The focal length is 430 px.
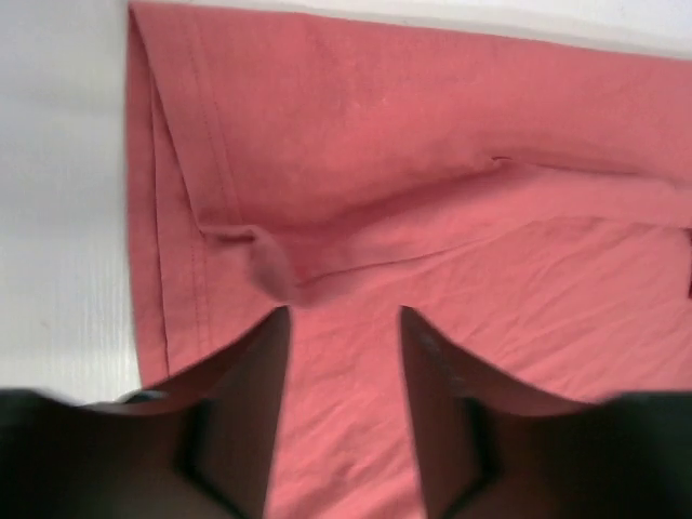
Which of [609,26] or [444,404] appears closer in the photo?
[444,404]

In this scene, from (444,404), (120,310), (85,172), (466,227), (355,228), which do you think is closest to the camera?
(444,404)

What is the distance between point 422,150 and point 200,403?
0.189 metres

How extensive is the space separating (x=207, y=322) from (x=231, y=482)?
0.137 metres

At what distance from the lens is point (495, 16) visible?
221 millimetres

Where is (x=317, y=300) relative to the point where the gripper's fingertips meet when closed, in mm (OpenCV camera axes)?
(-15, 1, 76)

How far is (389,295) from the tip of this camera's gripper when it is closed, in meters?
0.099

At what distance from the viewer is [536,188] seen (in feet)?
0.835

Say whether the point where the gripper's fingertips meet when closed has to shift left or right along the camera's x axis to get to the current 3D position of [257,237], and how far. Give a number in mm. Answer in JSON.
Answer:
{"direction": "left", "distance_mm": 42}

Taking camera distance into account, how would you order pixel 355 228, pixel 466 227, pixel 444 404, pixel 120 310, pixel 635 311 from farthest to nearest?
pixel 635 311 → pixel 466 227 → pixel 355 228 → pixel 120 310 → pixel 444 404

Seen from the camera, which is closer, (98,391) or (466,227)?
(98,391)

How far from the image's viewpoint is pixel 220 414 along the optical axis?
0.072m

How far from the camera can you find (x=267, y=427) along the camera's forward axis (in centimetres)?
11.1

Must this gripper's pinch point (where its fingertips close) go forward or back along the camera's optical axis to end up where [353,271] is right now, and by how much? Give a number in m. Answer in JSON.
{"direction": "forward", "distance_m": 0.079}

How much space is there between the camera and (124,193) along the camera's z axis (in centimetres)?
17.7

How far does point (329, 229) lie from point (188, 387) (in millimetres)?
145

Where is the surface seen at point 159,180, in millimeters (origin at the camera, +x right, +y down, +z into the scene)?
(-81, -37, 181)

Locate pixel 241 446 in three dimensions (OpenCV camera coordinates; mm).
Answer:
(-22, 36, 85)

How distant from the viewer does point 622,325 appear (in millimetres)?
342

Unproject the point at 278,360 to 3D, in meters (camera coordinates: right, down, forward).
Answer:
(-0.021, 0.028, 0.127)

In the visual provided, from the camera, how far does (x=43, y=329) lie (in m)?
0.180

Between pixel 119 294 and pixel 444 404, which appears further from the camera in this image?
pixel 119 294

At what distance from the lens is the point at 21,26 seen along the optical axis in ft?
0.493

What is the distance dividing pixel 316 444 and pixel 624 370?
27.8cm

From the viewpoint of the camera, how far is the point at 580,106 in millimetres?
258

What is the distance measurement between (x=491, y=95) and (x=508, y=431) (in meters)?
0.224

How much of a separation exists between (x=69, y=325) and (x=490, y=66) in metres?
0.243
